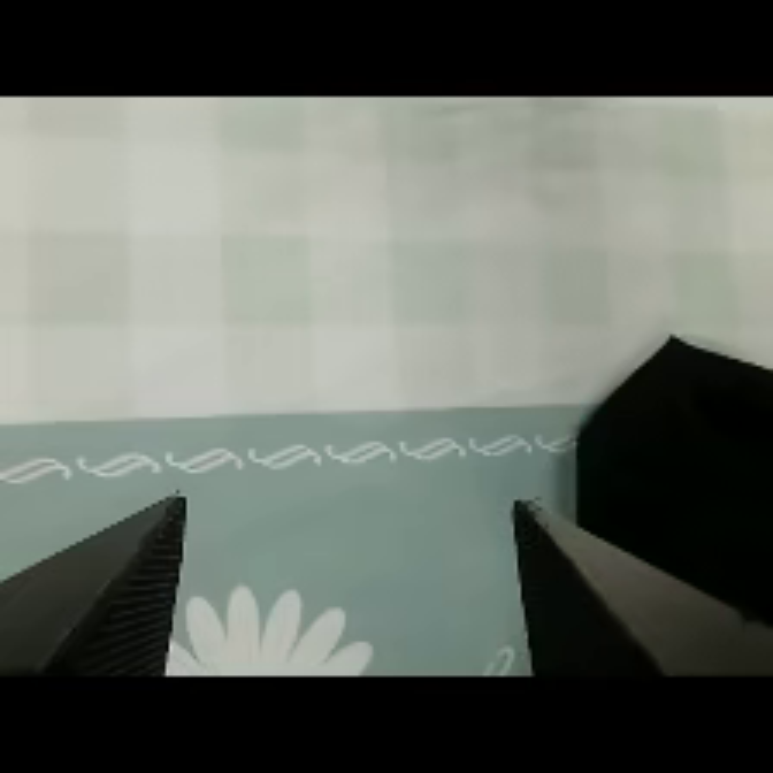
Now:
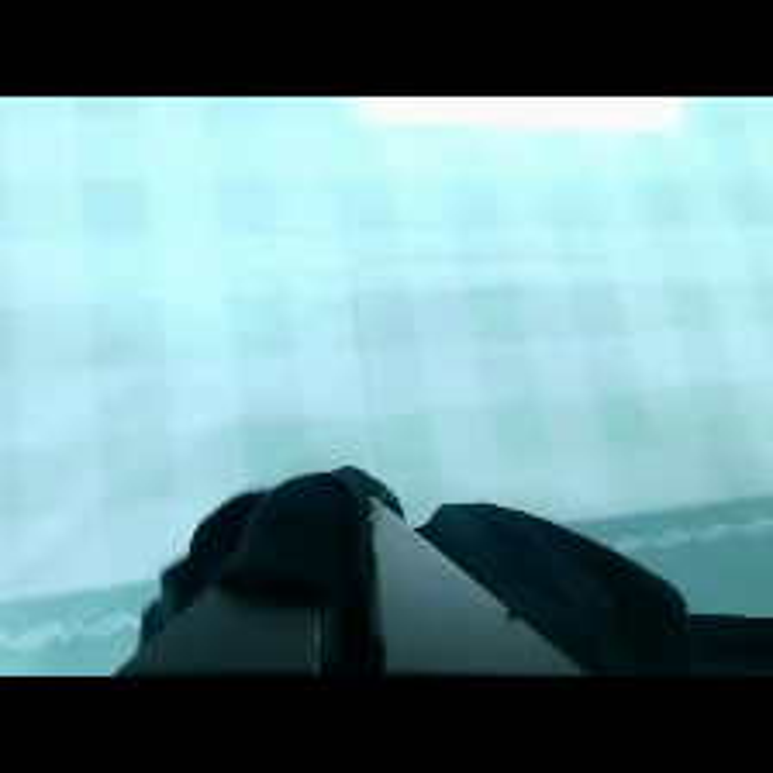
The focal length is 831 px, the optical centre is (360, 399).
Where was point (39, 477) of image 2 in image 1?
out of view
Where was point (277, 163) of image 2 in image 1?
out of view
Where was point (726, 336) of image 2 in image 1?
out of view
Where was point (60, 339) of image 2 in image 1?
out of view
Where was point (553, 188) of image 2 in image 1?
out of view
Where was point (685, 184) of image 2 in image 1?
out of view
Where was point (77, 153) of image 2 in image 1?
out of view
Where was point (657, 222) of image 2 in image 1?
out of view
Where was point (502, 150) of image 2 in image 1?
out of view
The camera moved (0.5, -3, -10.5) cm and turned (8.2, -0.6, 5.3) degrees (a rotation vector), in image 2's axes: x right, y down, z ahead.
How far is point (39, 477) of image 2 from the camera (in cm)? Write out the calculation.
Match in image 1: out of view, so can't triangulate
Depth ≈ 43.5 cm
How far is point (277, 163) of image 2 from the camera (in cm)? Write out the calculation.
Match in image 1: out of view, so can't triangulate
Depth ≈ 53.0 cm
